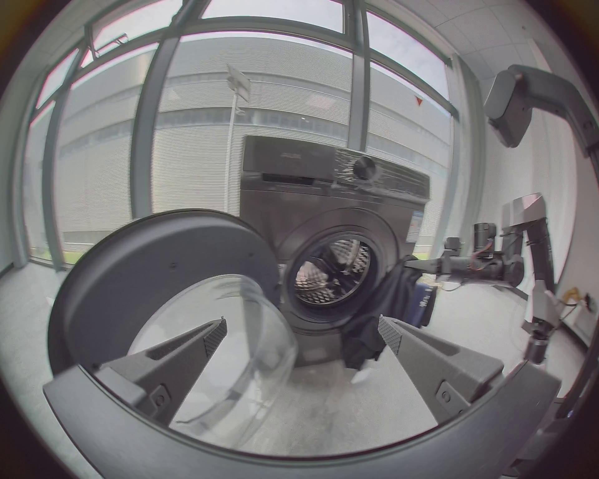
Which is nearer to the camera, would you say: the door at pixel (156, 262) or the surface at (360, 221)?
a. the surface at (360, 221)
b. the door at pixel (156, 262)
b. the door at pixel (156, 262)
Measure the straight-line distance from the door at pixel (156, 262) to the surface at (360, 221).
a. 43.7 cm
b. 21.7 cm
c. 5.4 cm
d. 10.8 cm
a. 43.7 cm
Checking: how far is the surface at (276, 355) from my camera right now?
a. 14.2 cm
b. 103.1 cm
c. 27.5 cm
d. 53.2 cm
c. 27.5 cm
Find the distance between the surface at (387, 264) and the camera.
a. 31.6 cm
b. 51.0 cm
b. 51.0 cm
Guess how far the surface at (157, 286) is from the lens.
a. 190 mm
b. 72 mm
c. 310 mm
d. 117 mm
d. 117 mm
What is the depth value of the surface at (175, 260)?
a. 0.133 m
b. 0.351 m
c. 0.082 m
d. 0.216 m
a. 0.133 m
